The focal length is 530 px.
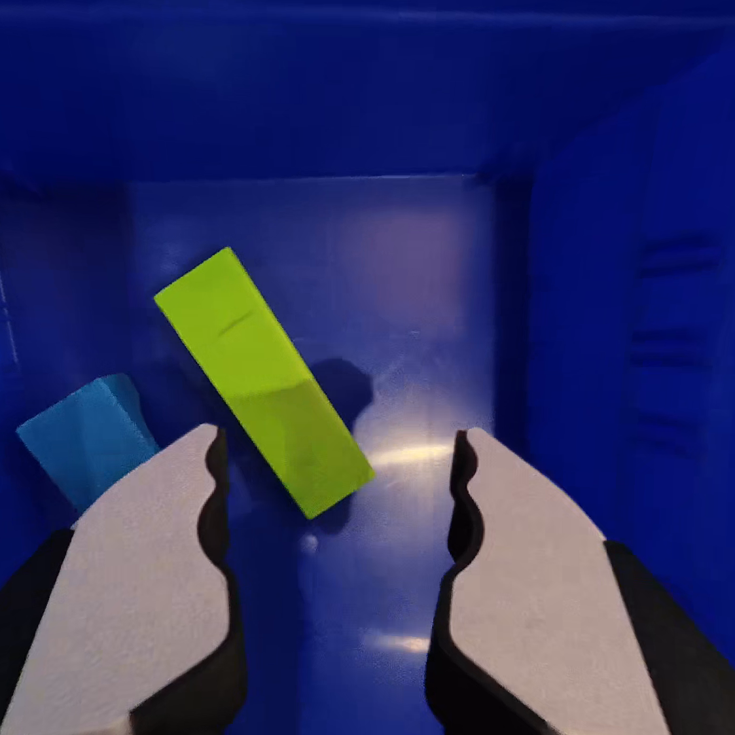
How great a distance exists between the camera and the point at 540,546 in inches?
3.41

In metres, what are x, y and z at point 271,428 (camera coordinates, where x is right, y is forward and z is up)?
(-0.033, 0.176, -0.023)

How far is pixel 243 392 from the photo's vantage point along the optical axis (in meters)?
0.174

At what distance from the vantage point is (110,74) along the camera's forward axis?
127 mm

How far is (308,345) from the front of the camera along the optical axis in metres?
0.194

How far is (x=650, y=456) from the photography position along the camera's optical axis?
152 mm

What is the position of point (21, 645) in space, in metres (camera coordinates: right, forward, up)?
(-0.046, 0.062, -0.037)

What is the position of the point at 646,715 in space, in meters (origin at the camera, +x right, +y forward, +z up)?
(0.034, 0.059, -0.043)

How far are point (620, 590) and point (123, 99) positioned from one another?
149 millimetres

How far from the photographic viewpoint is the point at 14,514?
0.158 metres

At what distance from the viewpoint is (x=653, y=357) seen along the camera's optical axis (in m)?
0.151

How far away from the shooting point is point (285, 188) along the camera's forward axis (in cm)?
19.1

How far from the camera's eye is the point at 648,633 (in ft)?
0.232

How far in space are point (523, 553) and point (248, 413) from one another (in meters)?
0.112
